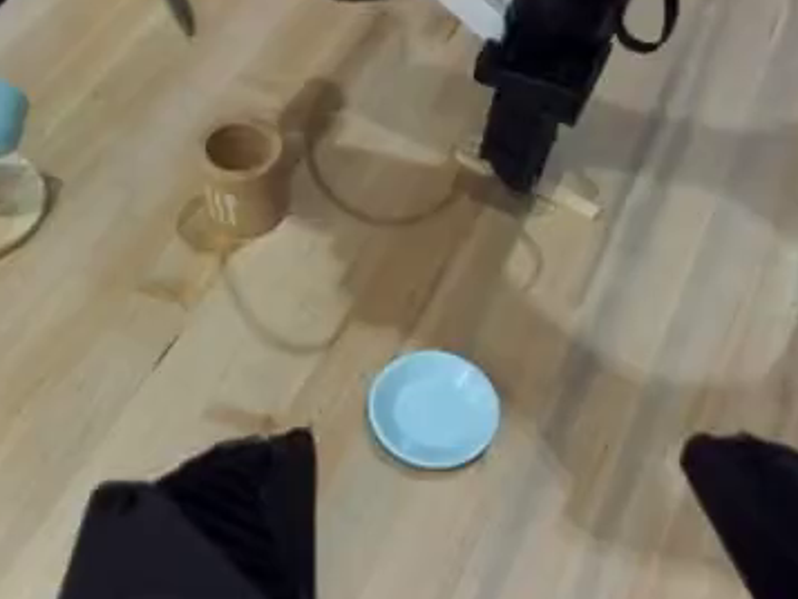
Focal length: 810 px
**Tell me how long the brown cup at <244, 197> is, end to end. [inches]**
Roughly 3.0 inches at its longest.

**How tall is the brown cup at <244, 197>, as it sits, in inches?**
It's 2.3 inches tall.

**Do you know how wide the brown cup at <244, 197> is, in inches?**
Close to 2.0 inches.

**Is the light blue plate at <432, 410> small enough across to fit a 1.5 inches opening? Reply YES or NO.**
NO

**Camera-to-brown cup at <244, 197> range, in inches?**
Its depth is about 21.2 inches.

